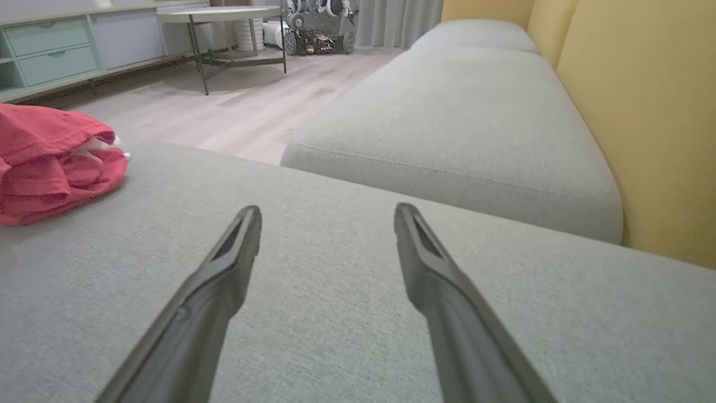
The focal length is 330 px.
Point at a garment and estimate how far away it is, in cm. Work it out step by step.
Pixel: (17, 163)
Opposite edges: (13, 225), (15, 105)
Apparent size = sqrt((15 - 13)^2 + (225 - 105)^2) = 120 px
Real size: about 12.3 cm
Distance = focal length * real size / apparent size = 330 * 12.3 / 120 = 33.8 cm
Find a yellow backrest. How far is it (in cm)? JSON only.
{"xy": [654, 68], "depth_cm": 50.3}
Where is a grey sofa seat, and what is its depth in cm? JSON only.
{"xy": [457, 130], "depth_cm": 57.2}
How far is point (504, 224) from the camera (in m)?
0.331
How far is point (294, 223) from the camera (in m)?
0.327
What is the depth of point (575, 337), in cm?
21.1
